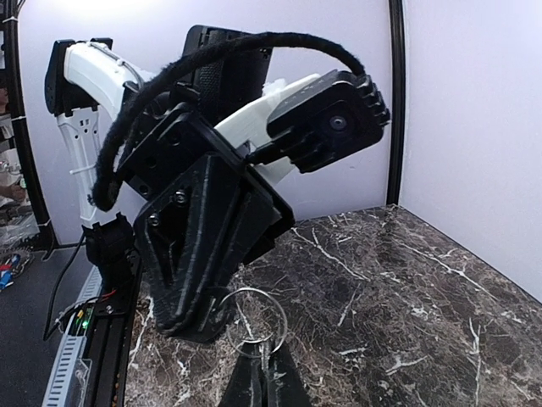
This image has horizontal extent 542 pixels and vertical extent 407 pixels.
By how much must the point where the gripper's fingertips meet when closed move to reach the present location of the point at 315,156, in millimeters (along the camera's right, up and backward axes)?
(25, 75, -43)

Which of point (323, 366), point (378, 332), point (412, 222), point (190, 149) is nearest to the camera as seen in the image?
point (190, 149)

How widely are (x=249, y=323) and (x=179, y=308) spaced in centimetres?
36.3

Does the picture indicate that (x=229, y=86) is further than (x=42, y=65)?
No

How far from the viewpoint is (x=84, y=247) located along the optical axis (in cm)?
64.4

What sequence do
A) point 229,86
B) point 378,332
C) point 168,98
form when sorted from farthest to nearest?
point 378,332
point 168,98
point 229,86

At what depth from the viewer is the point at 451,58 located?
53.0 cm

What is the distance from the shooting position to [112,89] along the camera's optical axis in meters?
0.27

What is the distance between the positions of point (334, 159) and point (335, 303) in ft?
1.25

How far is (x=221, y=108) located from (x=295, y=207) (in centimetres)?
61.5

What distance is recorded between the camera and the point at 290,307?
0.46m

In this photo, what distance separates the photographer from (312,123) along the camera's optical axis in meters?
0.13

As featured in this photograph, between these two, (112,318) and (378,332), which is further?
(112,318)

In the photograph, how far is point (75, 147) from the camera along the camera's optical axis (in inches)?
15.04

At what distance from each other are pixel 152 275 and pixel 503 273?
2.239ft

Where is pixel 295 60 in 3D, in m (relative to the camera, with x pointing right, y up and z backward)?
(0.082, 0.355, -0.658)

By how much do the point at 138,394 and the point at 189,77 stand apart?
0.37m

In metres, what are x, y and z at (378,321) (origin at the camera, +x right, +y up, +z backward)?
(0.180, -0.183, -0.404)

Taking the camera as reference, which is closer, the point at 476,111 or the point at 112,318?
the point at 112,318

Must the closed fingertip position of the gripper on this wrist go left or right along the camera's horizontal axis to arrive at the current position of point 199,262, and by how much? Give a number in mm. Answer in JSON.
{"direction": "left", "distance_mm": 24}

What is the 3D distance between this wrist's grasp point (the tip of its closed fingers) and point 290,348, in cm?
32.2

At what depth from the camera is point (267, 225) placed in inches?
5.78

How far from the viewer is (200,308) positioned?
98mm

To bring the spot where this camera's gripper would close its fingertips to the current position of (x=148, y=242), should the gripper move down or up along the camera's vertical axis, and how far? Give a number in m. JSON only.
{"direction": "up", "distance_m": 0.033}

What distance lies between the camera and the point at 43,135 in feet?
1.81

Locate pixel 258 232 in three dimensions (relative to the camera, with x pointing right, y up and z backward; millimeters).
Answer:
(-2, -14, -139)

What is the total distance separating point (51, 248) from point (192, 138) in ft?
2.42
